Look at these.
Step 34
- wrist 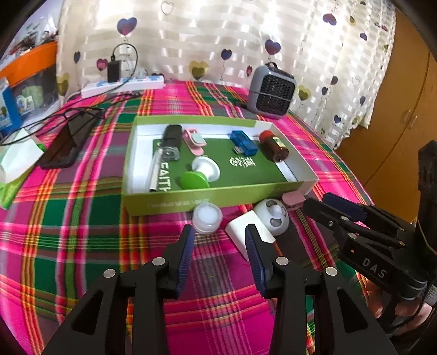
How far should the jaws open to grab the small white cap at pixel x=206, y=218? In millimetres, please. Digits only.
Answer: 27
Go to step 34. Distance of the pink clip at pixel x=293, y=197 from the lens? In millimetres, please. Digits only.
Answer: 189
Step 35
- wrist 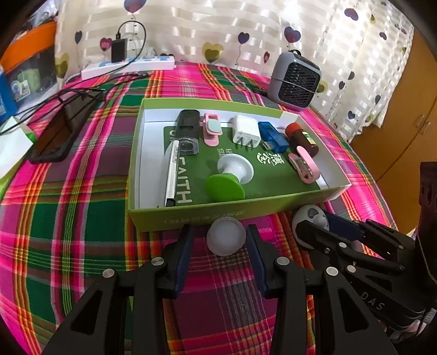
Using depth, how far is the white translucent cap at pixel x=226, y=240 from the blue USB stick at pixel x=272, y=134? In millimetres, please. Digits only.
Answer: 158
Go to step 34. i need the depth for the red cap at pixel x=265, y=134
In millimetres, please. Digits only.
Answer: 265
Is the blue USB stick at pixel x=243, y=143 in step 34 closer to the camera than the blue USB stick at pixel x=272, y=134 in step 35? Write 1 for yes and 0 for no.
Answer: 0
